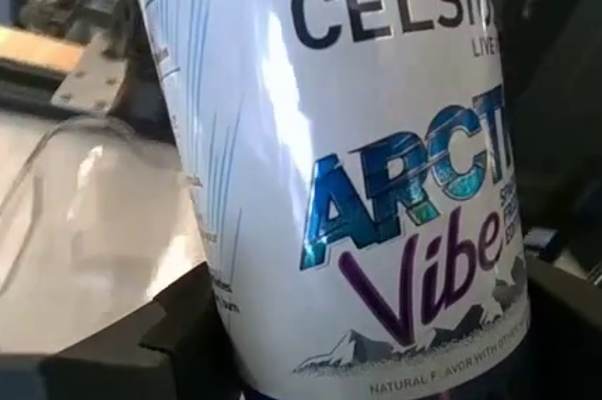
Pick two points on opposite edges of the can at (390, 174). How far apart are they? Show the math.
True span: about 5.0 cm
Opposite edges: (193, 199), (511, 160)
Apparent span = sqrt((511 - 193)^2 + (199 - 160)^2) = 320 px
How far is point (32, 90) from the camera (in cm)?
45.1
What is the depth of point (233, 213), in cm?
6.6
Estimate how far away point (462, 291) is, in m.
0.066
